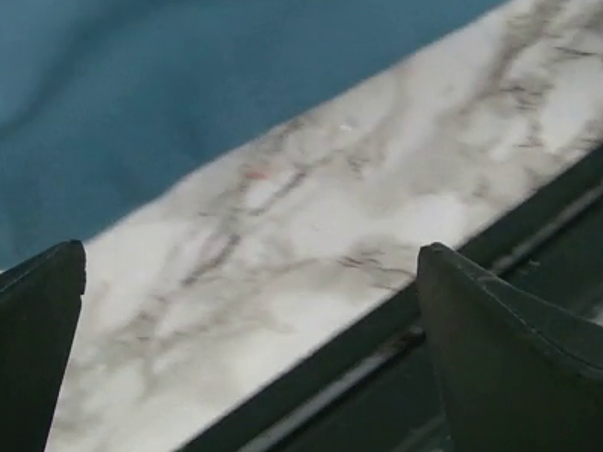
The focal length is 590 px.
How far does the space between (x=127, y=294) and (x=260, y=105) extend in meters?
0.094

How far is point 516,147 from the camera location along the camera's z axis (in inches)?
11.82

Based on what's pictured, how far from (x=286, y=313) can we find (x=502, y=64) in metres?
0.157

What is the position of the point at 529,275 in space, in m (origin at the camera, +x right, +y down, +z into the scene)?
(0.125, 0.027, 0.332)

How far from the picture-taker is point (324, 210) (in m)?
0.266

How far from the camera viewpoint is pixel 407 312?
0.305 metres

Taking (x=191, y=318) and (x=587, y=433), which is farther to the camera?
(x=191, y=318)

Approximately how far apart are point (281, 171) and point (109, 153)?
0.072m

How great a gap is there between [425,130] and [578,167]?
4.07 inches

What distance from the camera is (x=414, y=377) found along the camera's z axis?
31.8 centimetres

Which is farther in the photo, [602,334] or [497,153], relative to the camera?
[497,153]

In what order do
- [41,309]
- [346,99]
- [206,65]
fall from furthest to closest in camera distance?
[346,99] → [206,65] → [41,309]

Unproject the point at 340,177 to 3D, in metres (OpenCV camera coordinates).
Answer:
(0.017, -0.022, 0.265)

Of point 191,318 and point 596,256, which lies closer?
point 191,318

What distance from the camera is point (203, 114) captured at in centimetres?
23.1

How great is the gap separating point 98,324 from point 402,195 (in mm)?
146

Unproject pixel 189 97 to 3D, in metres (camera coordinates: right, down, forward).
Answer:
(-0.044, -0.050, 0.227)

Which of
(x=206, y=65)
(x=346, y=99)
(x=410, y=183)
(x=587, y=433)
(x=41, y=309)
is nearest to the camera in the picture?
(x=587, y=433)

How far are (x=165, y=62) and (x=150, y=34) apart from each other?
1.2 cm

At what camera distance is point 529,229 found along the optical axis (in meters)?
0.323

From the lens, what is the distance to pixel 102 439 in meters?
0.255

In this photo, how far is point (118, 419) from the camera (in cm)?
25.5

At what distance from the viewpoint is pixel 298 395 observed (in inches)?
11.51
